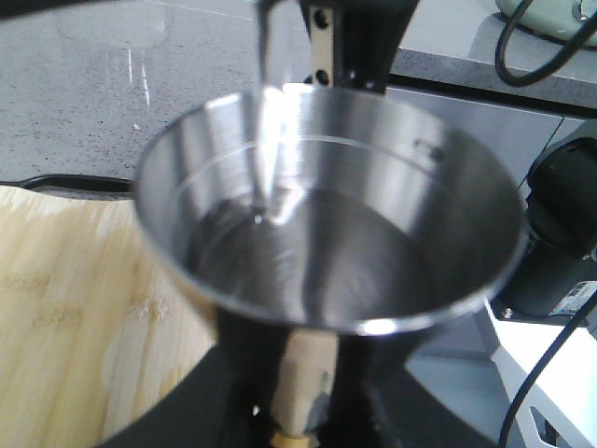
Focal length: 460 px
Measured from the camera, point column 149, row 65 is 0.466 m away.
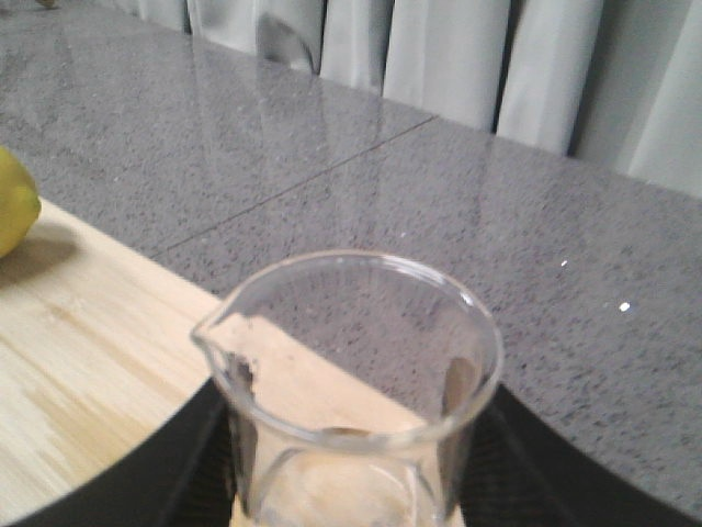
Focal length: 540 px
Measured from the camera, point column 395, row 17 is 0.491 m away.
